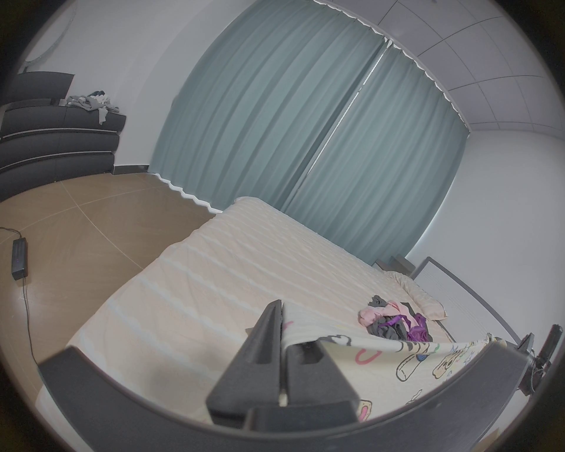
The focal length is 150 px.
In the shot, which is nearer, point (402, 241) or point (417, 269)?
point (417, 269)

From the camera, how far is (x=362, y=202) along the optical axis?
1.475m

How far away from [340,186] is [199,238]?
4.488ft

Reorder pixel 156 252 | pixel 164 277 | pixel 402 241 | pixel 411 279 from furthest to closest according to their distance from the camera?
pixel 402 241 > pixel 411 279 > pixel 156 252 > pixel 164 277

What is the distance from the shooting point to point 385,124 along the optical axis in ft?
3.902

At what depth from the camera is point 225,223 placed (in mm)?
567

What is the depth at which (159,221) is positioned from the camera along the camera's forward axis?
3.032ft

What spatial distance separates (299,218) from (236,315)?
1328mm

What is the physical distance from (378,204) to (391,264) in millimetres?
902

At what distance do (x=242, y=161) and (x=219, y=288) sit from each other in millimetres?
1356

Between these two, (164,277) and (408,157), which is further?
(408,157)

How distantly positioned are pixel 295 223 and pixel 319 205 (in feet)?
1.673

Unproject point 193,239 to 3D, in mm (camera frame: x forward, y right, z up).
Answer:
(392, -250, -40)

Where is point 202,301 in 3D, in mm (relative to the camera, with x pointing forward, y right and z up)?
(247, -148, -142)

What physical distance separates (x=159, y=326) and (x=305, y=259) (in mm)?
574

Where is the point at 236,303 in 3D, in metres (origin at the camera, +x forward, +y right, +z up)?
(0.287, -0.095, -0.160)

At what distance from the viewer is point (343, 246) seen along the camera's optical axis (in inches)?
64.95

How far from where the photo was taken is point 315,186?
1.427 meters

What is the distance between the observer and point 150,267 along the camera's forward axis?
24.8 cm

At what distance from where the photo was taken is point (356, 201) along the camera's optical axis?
58.09 inches

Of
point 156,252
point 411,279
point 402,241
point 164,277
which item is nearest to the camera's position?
point 164,277

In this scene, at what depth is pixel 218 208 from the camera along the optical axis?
5.140 ft
